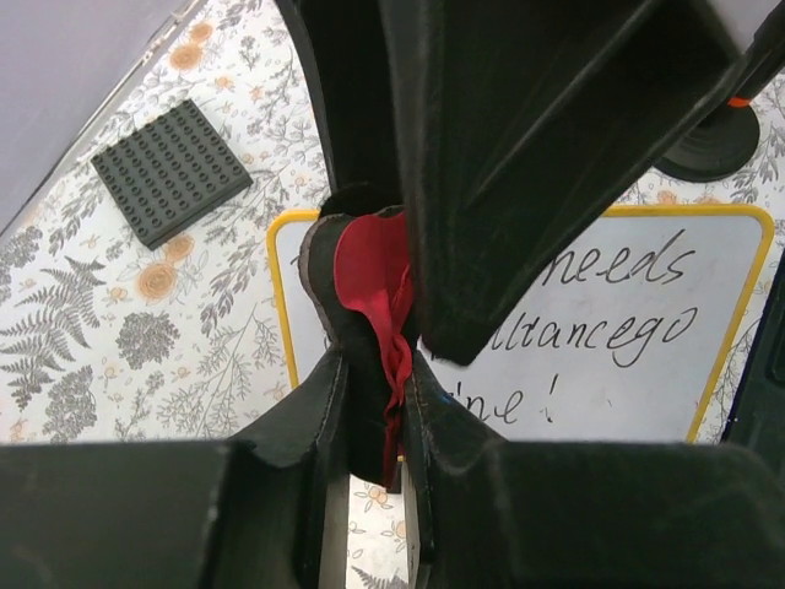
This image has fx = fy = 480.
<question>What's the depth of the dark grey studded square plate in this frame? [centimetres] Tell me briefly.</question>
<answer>Roughly 50.2 centimetres from the viewpoint.</answer>
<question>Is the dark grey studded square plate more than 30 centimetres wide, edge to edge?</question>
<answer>No</answer>
